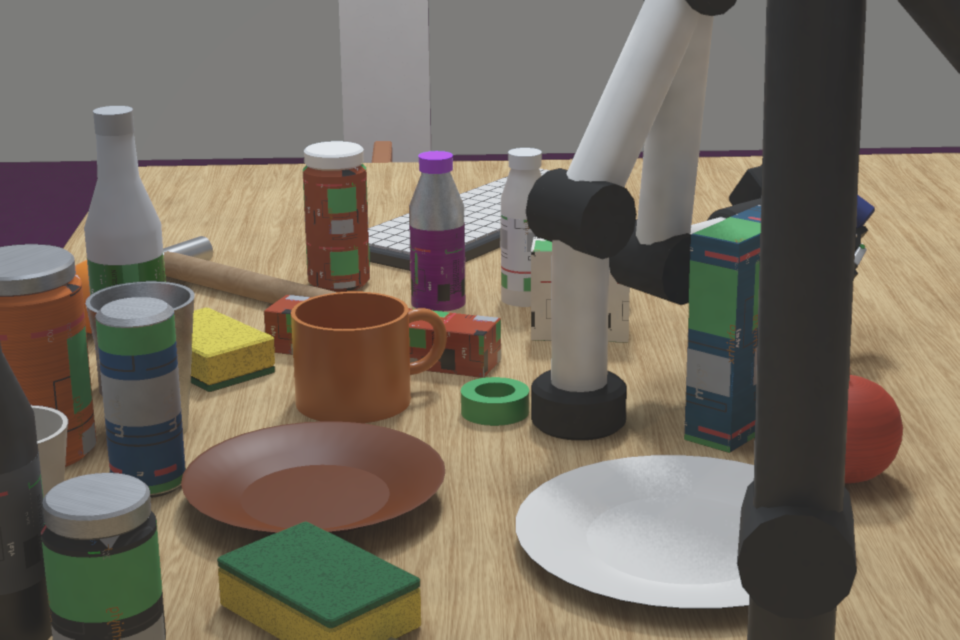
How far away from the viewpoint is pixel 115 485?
0.97m

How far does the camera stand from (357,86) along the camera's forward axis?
3.55 m

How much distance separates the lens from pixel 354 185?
157.2cm

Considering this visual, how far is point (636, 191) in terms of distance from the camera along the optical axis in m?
1.93

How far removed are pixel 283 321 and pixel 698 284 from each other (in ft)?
1.29

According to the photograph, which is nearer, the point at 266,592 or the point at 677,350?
the point at 266,592

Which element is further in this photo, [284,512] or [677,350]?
[677,350]

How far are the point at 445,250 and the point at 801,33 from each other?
767mm

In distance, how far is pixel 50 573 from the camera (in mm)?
955

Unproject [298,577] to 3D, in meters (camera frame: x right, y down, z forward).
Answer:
(-0.108, 0.153, 1.007)

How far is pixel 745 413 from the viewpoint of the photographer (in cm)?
125.5

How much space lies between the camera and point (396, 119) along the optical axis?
3.58 meters

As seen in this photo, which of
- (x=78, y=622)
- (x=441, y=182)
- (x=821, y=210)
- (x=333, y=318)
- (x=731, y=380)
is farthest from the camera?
(x=441, y=182)

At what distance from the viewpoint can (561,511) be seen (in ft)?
3.73

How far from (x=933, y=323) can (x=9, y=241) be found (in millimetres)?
3858

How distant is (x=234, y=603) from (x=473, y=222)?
2.612 ft

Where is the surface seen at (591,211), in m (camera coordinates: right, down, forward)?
(0.080, -0.078, 1.212)
